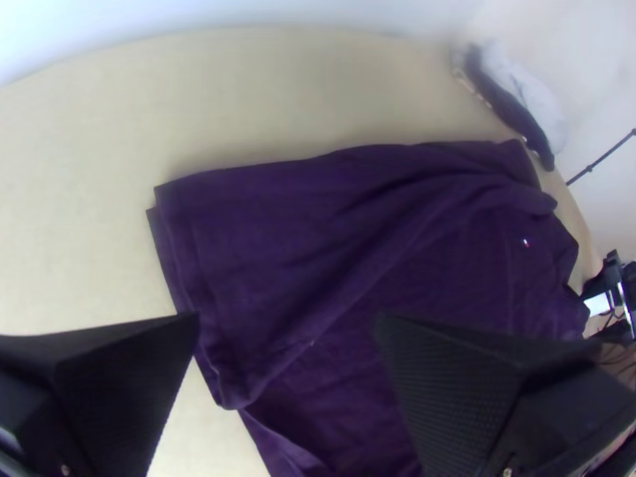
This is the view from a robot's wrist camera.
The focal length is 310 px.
[request] Is the point at (480, 313) further back in the scene than the point at (190, 426)? Yes or no?
[reply] yes
[request] Please report the distance between the lens and the point at (139, 370). Report lengths in inches.
[reply] Estimated at 2.4 inches.
[request] Does the camera see the point at (498, 169) at a greater distance than the point at (268, 269)? Yes or no?
[reply] yes
[request] How far into the scene is the point at (62, 85), counting from the camera (inches)?
[reply] That's 8.9 inches.
[request] If you stretched a string from the point at (62, 85) straight to the point at (480, 313), how long would it be (inches)?
[reply] About 21.3 inches.
[request] Estimate depth: the point at (290, 241). Report lengths in inches.
[reply] Approximately 9.3 inches.
